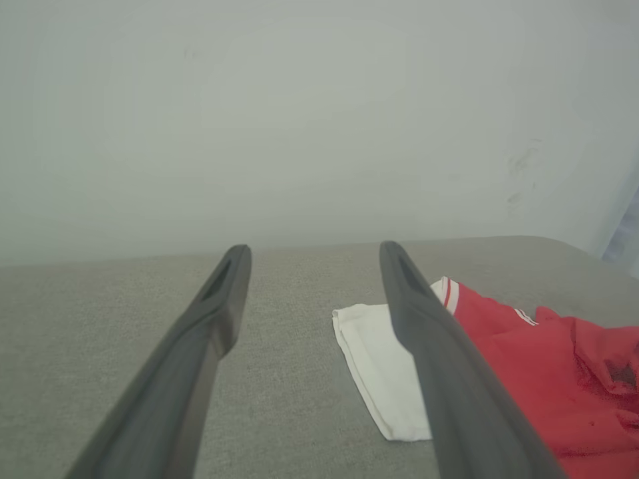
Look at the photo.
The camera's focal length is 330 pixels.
| camera-to-point column 194, row 165 distance | 551 millimeters |
| d(point column 14, row 328, the white sleeve seen at column 382, row 373) | 330 millimeters |
| point column 106, row 249 depth value | 569 millimeters |
| camera-to-white sleeve seen at column 382, row 373 distance | 276 millimeters |
| depth reading for point column 161, row 246 | 593 millimeters |
